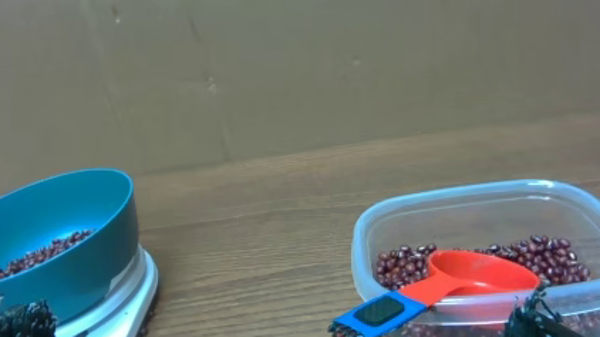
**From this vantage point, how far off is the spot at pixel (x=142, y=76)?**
about 24.1 inches

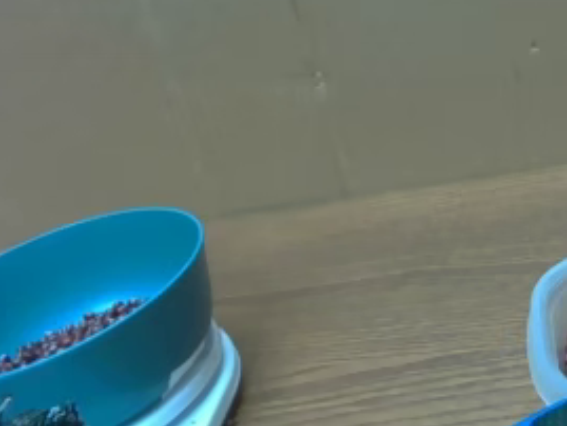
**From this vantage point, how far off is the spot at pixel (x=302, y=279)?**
about 21.4 inches

